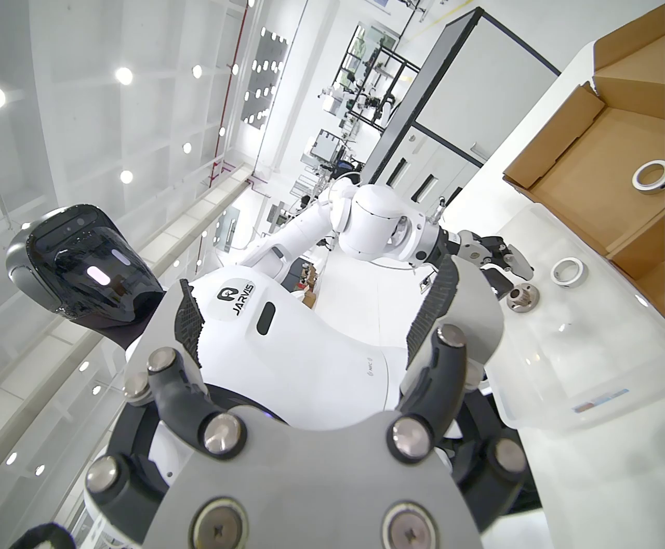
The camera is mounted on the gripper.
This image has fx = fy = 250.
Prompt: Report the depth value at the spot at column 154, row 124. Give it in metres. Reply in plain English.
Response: Seen from the camera, the spot at column 154, row 124 lies at a depth of 4.03 m.

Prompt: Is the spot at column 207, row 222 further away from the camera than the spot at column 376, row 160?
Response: Yep.

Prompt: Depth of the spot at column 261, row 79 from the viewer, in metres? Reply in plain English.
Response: From the viewpoint of this photo, the spot at column 261, row 79 is 5.16 m away.

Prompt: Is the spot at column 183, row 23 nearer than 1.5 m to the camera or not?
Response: Nope.

